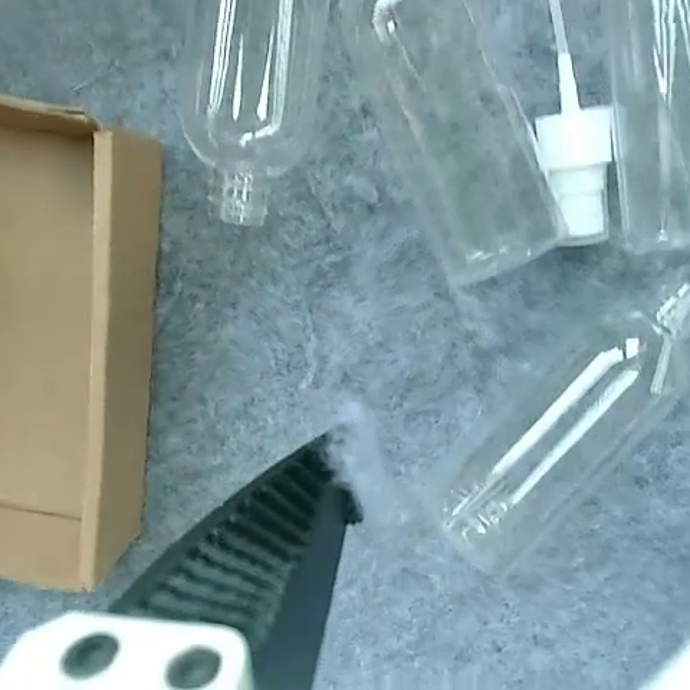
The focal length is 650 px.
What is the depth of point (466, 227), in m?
0.23
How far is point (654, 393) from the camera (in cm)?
23.4
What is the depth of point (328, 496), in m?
0.11
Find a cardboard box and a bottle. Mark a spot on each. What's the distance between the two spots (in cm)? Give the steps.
Cardboard box: pixel (43, 197), depth ≈ 23.4 cm
Bottle: pixel (255, 51), depth ≈ 22.0 cm
Difference in the image plane ≈ 9.1 cm
Depth difference = 23.4 - 22.0 = 1.4 cm
Distance = √(difference in the image plane² + depth difference²) = √(9.1² + 1.4²) = 9.2 cm
